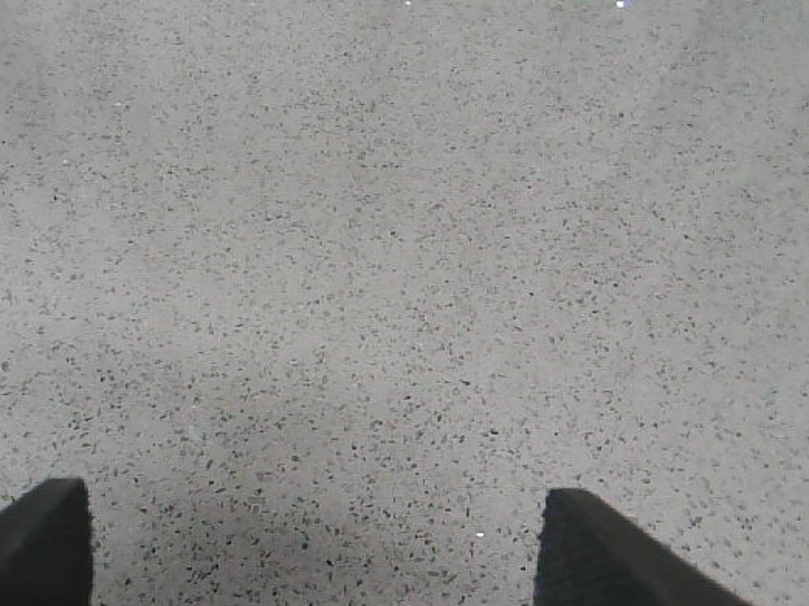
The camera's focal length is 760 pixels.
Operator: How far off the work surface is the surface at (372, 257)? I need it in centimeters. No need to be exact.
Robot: It's 0 centimeters up.
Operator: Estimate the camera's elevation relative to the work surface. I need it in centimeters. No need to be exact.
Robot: The camera is at 27 centimeters.
